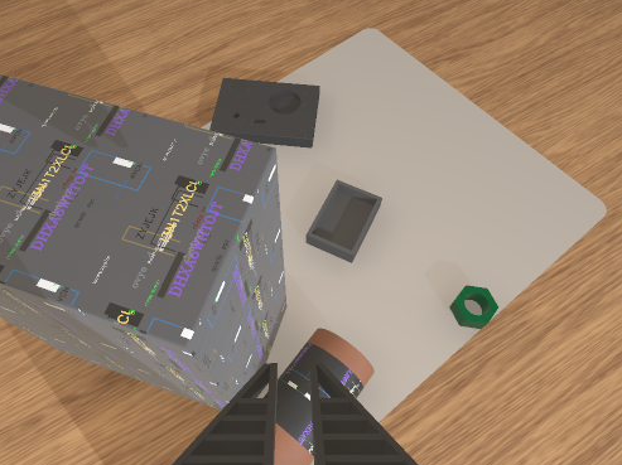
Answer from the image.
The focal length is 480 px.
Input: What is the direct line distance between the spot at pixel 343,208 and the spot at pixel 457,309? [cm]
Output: approximately 14.1 centimetres
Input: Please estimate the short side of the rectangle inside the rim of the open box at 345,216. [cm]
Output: approximately 4.1 centimetres
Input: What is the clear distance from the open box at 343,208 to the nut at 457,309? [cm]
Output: approximately 9.4 centimetres
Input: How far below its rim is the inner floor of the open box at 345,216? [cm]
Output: approximately 1.3 centimetres
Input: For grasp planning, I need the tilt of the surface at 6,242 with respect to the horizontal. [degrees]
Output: approximately 0°
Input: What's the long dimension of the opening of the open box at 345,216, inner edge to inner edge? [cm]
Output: approximately 6.1 centimetres
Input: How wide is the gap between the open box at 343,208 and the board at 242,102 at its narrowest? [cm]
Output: approximately 5.6 centimetres
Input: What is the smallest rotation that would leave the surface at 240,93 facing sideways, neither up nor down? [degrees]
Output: approximately 90°
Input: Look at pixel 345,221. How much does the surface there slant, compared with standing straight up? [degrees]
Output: approximately 90°
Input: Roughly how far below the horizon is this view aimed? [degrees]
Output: approximately 62°
